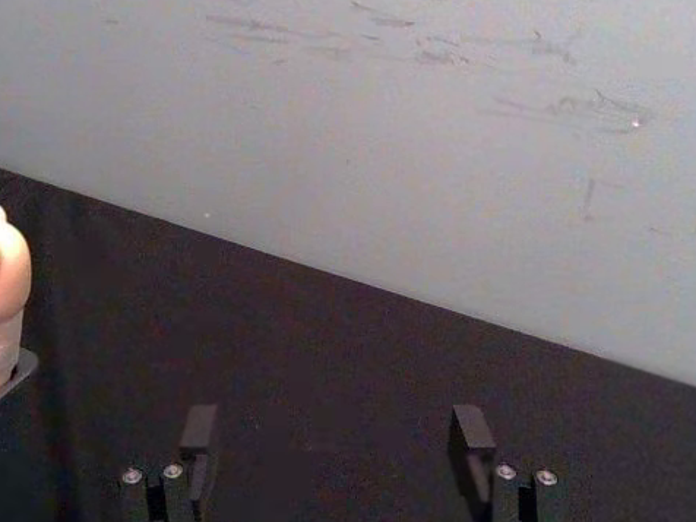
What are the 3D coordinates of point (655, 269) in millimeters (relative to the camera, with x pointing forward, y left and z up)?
(371, -191, -5)

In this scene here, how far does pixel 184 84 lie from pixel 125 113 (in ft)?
0.197

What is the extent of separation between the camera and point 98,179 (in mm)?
457

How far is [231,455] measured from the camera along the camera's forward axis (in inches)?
11.27

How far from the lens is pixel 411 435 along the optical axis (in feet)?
1.036

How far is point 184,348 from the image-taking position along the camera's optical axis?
1.097 ft

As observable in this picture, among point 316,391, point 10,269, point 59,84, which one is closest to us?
point 10,269

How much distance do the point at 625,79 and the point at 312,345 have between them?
0.234 metres

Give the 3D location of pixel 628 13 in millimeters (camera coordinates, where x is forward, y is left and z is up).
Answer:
(309, -148, 131)

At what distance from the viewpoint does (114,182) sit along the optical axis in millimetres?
454

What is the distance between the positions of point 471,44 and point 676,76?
0.110 m

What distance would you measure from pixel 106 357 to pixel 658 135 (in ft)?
1.105

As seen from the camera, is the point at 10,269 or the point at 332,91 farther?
the point at 332,91

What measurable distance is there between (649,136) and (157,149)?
1.085 feet

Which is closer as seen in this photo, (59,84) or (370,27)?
(370,27)

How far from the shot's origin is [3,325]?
0.382ft

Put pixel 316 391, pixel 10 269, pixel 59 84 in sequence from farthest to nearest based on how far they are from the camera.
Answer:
pixel 59 84
pixel 316 391
pixel 10 269

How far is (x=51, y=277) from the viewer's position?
360mm

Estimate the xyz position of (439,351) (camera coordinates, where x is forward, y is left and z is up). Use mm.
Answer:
(371, -57, -57)

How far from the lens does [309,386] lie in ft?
1.082

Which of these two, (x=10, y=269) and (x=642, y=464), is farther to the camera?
(x=642, y=464)

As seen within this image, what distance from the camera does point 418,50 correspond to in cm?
34.5

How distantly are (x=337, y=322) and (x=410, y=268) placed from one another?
75mm
